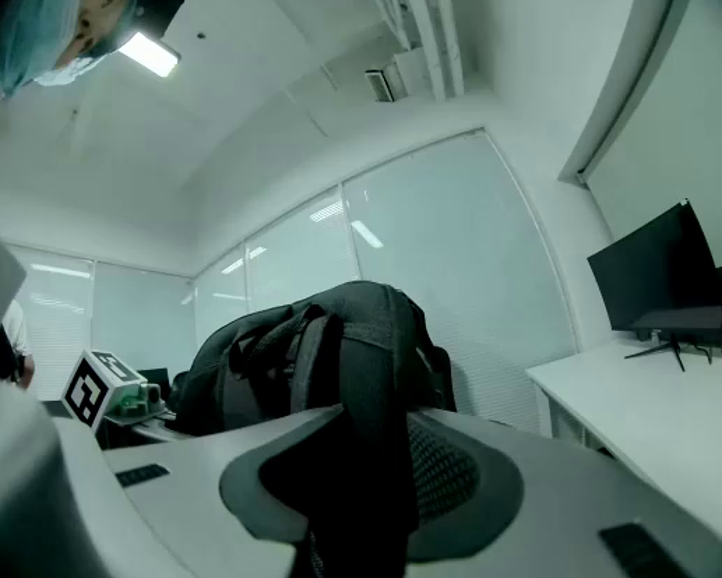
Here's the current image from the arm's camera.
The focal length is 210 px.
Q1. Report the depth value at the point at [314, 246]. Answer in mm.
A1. 1762mm

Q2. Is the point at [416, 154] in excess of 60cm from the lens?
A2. yes

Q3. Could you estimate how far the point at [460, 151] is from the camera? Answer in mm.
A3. 1364mm

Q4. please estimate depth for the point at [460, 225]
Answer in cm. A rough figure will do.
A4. 129cm

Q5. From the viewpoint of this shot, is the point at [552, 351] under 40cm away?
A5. no

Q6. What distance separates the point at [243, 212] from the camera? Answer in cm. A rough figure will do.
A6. 232cm

